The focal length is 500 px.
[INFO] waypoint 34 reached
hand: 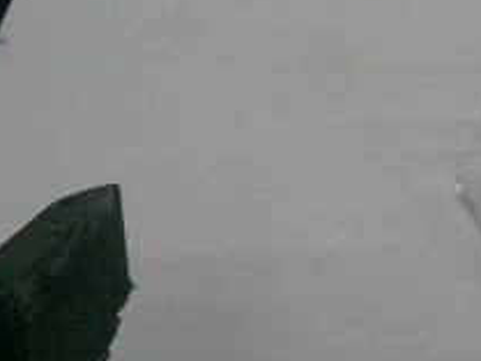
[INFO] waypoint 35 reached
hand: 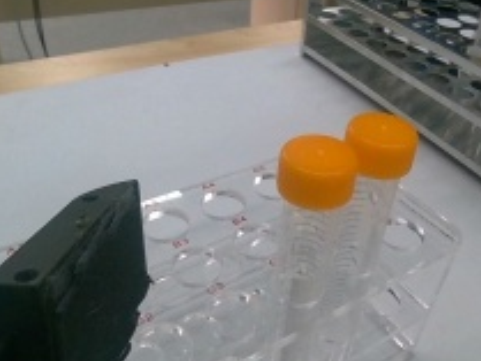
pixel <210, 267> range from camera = 16.8 cm
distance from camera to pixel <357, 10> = 39.8 cm
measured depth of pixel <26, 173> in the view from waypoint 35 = 32.2 cm
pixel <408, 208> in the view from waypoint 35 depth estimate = 19.2 cm
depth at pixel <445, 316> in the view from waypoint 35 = 23.9 cm
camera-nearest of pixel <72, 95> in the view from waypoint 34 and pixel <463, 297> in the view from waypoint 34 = pixel <463, 297> in the view from waypoint 34
